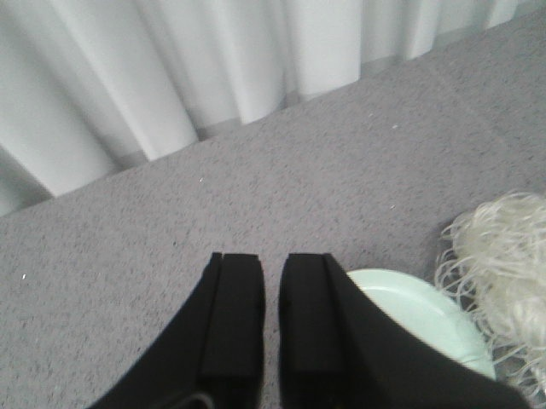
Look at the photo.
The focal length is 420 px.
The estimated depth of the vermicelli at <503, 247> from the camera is 39.6 cm.
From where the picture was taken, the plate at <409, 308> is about 40.9 cm away.
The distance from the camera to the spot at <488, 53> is 59.3 cm.
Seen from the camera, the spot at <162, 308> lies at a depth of 45.2 cm.
